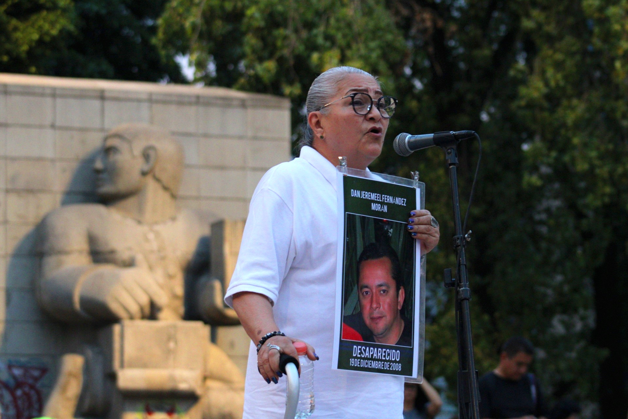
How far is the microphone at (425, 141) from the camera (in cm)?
580.3
